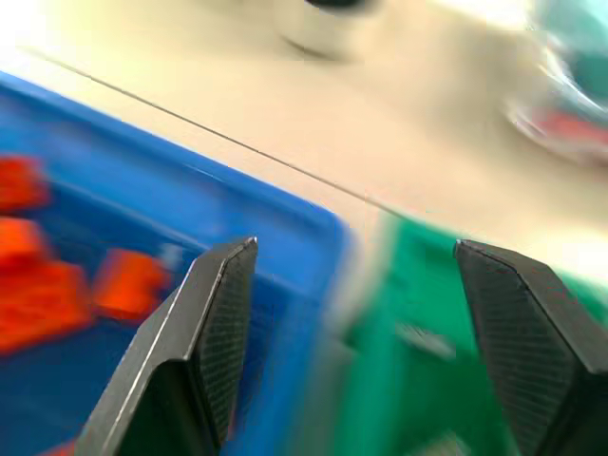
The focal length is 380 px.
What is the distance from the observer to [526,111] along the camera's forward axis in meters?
0.294

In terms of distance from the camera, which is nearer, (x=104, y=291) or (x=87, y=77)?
(x=104, y=291)

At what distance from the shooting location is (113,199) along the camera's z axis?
208mm

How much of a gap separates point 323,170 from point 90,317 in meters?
0.171

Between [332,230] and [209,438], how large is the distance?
0.382 feet

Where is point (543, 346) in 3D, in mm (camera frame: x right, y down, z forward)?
(41, 20, 62)

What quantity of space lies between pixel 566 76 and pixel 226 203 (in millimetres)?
284

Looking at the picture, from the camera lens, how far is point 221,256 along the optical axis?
7.7 centimetres

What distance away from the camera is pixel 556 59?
0.296 metres

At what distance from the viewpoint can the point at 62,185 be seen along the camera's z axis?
8.24 inches

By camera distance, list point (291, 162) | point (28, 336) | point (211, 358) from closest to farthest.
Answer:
point (211, 358) < point (28, 336) < point (291, 162)

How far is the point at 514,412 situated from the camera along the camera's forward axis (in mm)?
70

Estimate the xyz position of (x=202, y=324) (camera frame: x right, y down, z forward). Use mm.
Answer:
(-16, 16, 61)

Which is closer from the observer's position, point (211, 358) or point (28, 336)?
point (211, 358)

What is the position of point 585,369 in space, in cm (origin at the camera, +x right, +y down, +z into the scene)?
(4.2, 2.1, 5.5)

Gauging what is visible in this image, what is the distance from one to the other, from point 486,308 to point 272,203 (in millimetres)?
110

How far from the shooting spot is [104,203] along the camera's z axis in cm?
20.7

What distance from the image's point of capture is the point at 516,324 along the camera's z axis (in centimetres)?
7.0

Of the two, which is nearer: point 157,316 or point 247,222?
point 157,316

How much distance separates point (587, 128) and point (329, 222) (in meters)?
0.258

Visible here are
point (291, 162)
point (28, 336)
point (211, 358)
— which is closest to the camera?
point (211, 358)

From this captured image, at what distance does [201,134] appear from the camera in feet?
0.888
